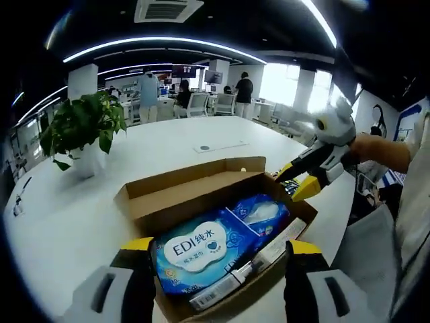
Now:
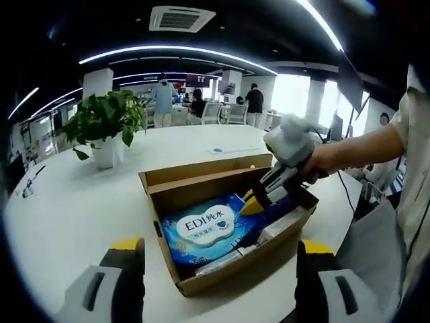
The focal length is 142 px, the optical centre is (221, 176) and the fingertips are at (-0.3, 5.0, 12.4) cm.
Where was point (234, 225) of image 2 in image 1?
[226, 246]
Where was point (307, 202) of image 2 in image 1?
[305, 214]
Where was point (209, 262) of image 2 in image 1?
[203, 289]
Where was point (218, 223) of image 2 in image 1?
[208, 245]
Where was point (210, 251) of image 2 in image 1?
[203, 277]
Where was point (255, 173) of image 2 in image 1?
[246, 182]
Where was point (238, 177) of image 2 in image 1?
[227, 189]
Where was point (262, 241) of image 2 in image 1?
[257, 263]
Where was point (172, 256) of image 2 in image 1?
[162, 287]
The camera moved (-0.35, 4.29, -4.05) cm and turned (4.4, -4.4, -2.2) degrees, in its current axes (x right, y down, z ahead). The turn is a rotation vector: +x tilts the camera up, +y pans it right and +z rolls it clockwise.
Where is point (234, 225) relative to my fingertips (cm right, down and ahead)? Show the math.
Same point in image 1: (226, 246)
Lens distortion: too large to triangulate
Depth by eye ≈ 23.9 cm
Right of the camera ≈ 2.2 cm
Down from the camera ≈ 8.8 cm
From the fingertips = (right, down, depth) - fingertips = (2.2, 8.8, 23.9) - (-0.3, 5.0, 12.4) = (2.5, 3.8, 11.5) cm
If I closed now, would that point be between the fingertips? no
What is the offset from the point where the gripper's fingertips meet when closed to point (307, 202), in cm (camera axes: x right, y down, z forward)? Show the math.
Same point in image 1: (305, 214)
Lens distortion: too large to triangulate
Depth by eye ≈ 26.2 cm
Right of the camera ≈ 18.4 cm
Down from the camera ≈ 5.8 cm
From the fingertips = (right, down, depth) - fingertips = (18.4, 5.8, 26.2) - (-0.3, 5.0, 12.4) = (18.7, 0.8, 13.8) cm
If I closed now, would that point be between the fingertips? no
